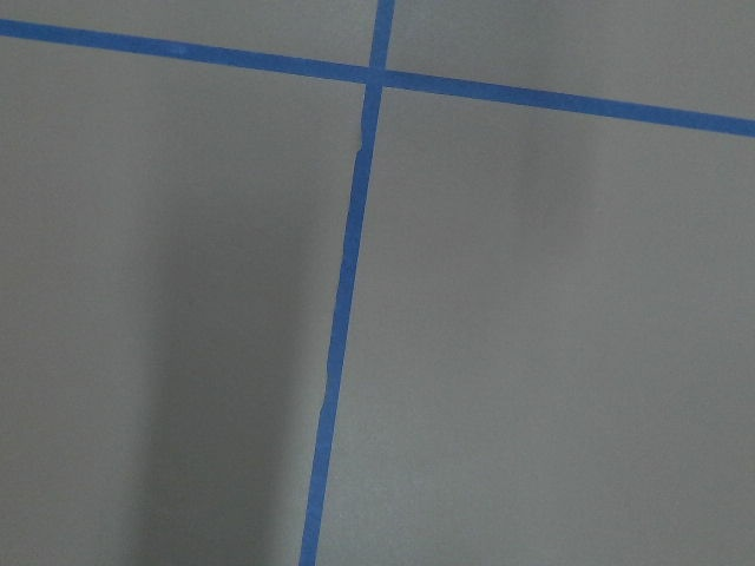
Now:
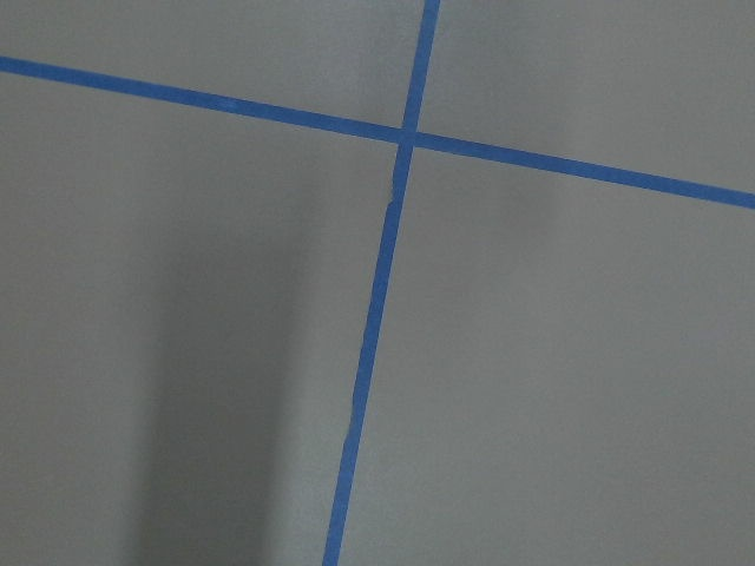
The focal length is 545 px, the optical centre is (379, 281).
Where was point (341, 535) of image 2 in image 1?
[321, 509]
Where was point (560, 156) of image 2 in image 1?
[548, 89]
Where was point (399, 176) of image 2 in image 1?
[368, 120]
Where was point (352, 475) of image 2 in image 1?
[330, 446]
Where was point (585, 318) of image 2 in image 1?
[580, 270]
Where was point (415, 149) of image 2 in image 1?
[385, 89]
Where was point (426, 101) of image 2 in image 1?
[395, 35]
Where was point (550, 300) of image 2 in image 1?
[540, 251]
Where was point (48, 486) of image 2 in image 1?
[15, 464]
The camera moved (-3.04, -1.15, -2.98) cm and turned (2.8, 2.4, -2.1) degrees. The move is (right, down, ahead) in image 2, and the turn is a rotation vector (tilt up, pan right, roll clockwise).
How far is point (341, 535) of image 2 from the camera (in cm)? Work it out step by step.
Match in image 1: (321, 509)
Lens distortion: small
Without the rotation = (321, 509) rotated by (-2.8, -2.4, 2.1) degrees = (287, 540)
Disparity in x = 287 - 341 = -54 px
Pixels from centre = 287 - 379 = -92 px
Depth = (focal length * move right - pixels from centre * move ahead) / disparity = (545 * (-3.04) - (-92) * (-2.98)) / (-54) = (-1656.8 - 274.16) / (-54) = -1930.96 / (-54) = 35.8 cm
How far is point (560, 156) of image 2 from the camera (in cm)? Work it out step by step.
Match in image 1: (548, 89)
Lens distortion: small
Without the rotation = (548, 89) rotated by (-2.8, -2.4, 2.1) degrees = (527, 126)
Disparity in x = 527 - 560 = -33 px
Pixels from centre = 527 - 379 = 148 px
Depth = (focal length * move right - pixels from centre * move ahead) / disparity = (545 * (-3.04) - 148 * (-2.98)) / (-33) = (-1656.8 - (-441.04)) / (-33) = -1215.76 / (-33) = 36.8 cm
